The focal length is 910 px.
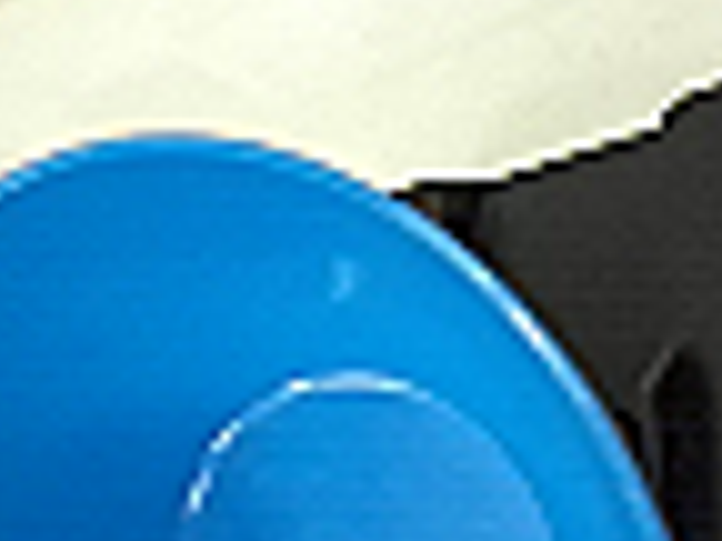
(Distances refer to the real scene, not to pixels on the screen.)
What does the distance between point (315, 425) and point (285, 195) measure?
55 mm

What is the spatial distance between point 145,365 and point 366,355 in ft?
0.161

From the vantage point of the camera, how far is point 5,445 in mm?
199

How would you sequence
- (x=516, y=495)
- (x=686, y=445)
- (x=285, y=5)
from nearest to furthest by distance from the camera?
1. (x=516, y=495)
2. (x=686, y=445)
3. (x=285, y=5)

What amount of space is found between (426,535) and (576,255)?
507 mm

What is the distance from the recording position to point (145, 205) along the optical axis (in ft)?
0.590

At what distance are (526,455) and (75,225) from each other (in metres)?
0.097

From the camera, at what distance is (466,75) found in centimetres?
112.2

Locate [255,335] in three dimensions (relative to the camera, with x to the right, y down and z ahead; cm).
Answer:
(-2.1, 1.4, 19.5)

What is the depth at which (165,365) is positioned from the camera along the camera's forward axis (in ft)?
0.666

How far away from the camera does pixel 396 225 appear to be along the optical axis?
0.520 feet

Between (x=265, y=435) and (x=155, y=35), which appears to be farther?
(x=155, y=35)

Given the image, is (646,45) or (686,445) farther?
(646,45)

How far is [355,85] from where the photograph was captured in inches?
49.39

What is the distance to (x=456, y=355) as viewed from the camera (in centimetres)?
16.8

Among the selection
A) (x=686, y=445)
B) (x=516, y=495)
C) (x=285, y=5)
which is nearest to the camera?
(x=516, y=495)

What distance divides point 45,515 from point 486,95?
3.119ft

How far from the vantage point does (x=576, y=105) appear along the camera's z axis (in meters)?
0.997

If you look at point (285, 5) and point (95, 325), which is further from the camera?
point (285, 5)

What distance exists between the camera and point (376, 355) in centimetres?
18.5

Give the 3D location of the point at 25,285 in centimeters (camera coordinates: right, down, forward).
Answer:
(-6.5, 0.3, 19.3)

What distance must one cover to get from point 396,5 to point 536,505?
1.141 m

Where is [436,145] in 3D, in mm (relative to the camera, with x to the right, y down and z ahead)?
(95, -155, 1127)
